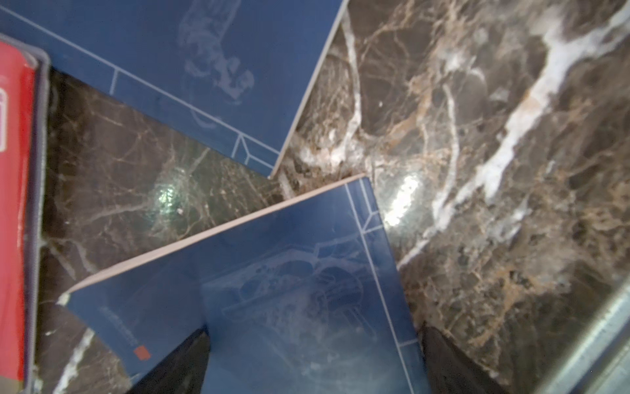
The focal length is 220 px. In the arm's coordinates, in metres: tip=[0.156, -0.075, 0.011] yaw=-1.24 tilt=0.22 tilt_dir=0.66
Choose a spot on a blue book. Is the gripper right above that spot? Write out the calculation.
Blue book: pixel (285, 281)
Where the gripper would land: (310, 323)
Gap right in the image ~ -0.010 m
Gap up in the image ~ 0.020 m
Image right, in the arm's axes = (cos(yaw), sin(yaw)) = (cos(-1.24), sin(-1.24)) = (0.325, -0.946)
Image up, in the arm's axes = (-sin(yaw), cos(yaw)) = (0.946, 0.325)
Move = gap right * image right + gap up * image up = -0.010 * (0.325, -0.946) + 0.020 * (0.946, 0.325) = (0.016, 0.016) m
Target = tip + move = (0.156, -0.075) + (0.016, 0.016) = (0.172, -0.059) m
Distance to move = sqrt(0.016**2 + 0.016**2) = 0.023 m
Lined up (within 0.02 m)? 0.023 >= 0.02, so no
